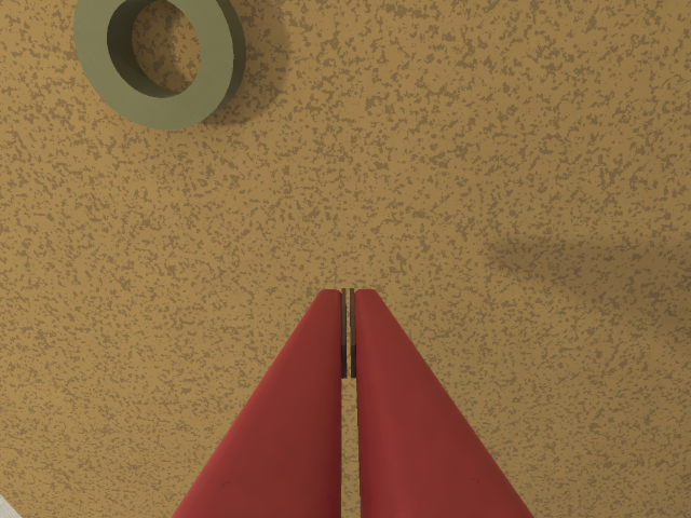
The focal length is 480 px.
If I'm looking through this camera, how far away is the spot at (229, 136), in mm?
193
From the camera's viewpoint, is the spot at (471, 390) closer in than the spot at (361, 222)? (yes/no)
No.
Need the closer of the spot at (282, 223) and the spot at (276, 8) to the camera.
spot at (276, 8)
Give me the direct distance from the spot at (282, 223) to the spot at (361, 222). (in mm)
34
Is the spot at (603, 364) less than 100 millimetres away from where the picture was taken? (yes/no)
No.
Let me know the depth of the spot at (420, 212). (in mm)
204
